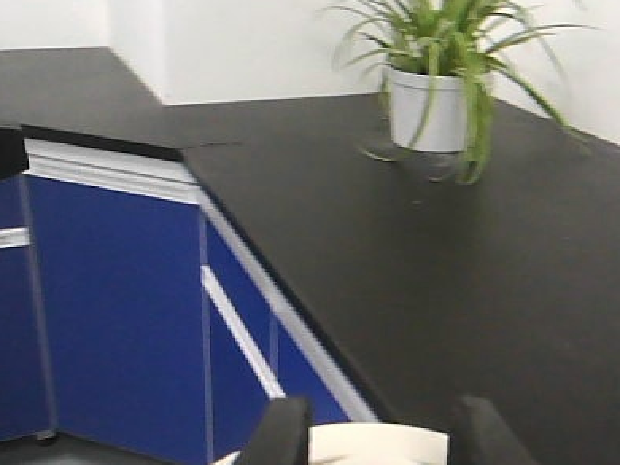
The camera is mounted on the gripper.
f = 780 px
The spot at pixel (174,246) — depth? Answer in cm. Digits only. 137.4
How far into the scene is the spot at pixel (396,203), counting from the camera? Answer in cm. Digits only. 105.6
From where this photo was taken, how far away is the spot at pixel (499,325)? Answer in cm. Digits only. 75.1
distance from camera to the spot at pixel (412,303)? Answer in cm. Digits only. 78.9
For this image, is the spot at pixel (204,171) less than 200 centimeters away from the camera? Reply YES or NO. YES
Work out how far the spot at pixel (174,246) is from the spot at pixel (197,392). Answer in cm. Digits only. 30.5
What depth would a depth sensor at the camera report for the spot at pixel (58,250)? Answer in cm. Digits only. 146.1
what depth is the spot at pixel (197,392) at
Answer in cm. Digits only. 149.3
